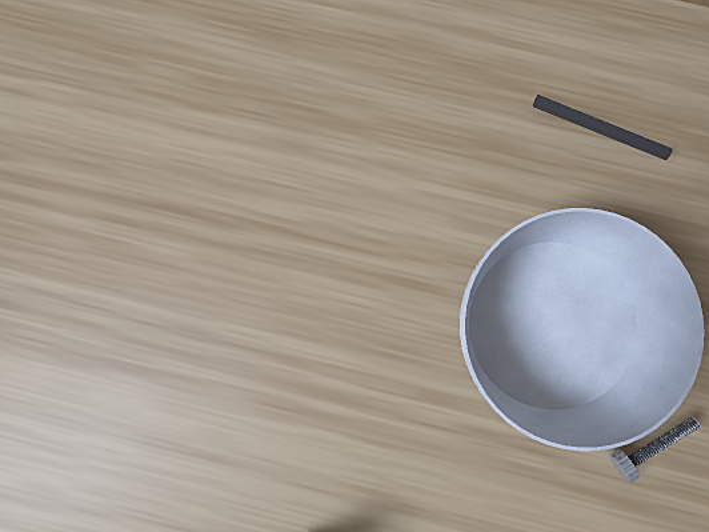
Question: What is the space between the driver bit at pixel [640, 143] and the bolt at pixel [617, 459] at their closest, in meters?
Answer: 0.126 m

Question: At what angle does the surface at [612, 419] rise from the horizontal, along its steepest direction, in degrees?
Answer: 79°

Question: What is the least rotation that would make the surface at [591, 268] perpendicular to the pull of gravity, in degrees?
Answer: 0°

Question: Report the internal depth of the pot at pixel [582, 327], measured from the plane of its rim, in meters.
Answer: 0.039 m

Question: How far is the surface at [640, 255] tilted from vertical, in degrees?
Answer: 10°

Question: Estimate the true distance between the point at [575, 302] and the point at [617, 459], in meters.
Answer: 0.075 m

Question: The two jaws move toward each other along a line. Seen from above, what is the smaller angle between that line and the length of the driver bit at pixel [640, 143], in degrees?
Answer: 24°

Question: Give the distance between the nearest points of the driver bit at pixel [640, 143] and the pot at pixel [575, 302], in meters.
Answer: 0.054 m

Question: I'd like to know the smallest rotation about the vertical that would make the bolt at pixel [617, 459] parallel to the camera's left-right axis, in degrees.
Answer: 30°

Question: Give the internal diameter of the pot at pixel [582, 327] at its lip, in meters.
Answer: 0.097 m

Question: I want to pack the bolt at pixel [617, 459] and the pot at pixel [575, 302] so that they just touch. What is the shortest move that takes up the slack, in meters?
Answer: 0.020 m

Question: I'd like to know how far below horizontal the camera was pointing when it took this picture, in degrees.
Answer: 83°

